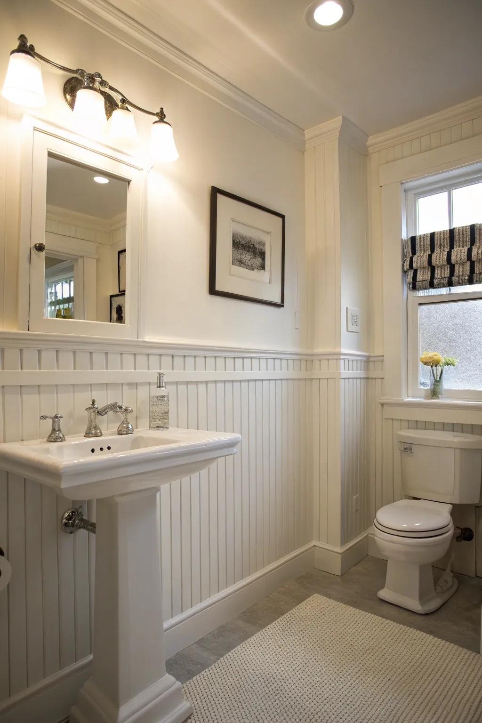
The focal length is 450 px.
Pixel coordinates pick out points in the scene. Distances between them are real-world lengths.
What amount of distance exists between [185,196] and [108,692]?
1.75 m

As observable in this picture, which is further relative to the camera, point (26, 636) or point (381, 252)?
point (381, 252)

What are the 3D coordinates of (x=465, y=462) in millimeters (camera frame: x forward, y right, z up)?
(2191, 1096, -493)

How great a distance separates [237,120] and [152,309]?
109 centimetres

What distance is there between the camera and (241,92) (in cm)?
211

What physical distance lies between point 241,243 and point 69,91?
0.93 m

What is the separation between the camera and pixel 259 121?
7.41 feet

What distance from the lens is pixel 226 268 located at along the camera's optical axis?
6.73 feet

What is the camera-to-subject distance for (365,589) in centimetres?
222

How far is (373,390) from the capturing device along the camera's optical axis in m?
2.71

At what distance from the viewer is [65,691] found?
141 centimetres

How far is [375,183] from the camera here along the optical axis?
107 inches

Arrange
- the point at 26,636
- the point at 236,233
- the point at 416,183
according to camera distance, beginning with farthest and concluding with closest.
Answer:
the point at 416,183 > the point at 236,233 > the point at 26,636

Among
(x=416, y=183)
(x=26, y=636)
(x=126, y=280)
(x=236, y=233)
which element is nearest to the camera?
(x=26, y=636)

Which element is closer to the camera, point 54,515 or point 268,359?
point 54,515

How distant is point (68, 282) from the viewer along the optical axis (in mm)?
1460

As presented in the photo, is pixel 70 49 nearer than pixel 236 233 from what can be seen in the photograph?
Yes

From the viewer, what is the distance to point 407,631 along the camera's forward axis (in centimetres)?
186

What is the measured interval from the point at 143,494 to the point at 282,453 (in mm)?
1161

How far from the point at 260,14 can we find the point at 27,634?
2268 mm

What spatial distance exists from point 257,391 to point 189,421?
472 mm

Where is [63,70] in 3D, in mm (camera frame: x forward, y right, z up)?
(1439, -570, 933)

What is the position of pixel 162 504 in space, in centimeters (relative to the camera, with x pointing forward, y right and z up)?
(172, -30, -55)
